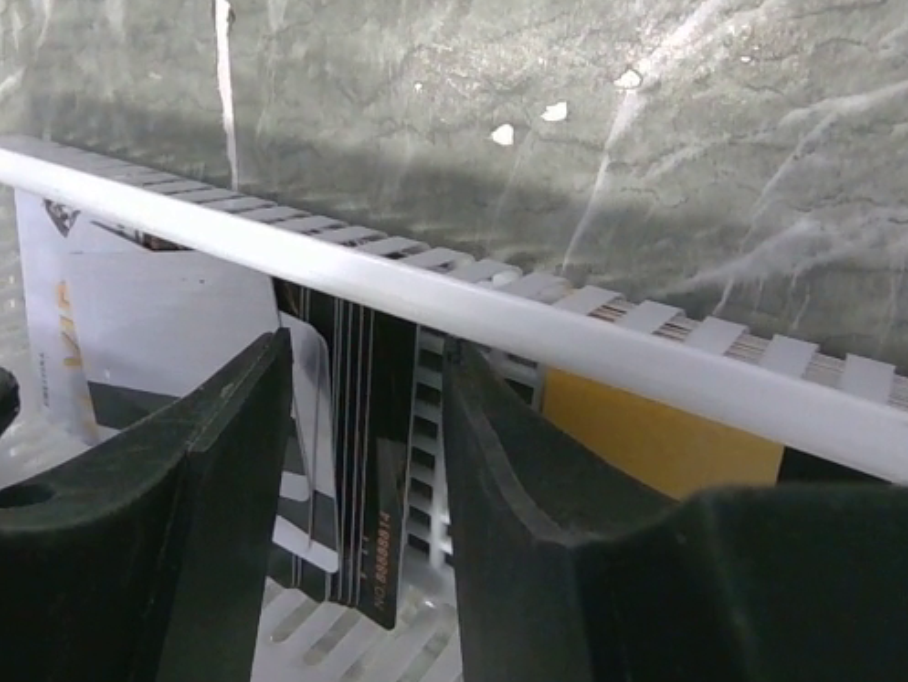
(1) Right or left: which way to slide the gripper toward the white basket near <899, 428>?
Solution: The white basket near <899, 428>? right.
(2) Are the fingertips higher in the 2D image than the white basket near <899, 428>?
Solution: Yes.
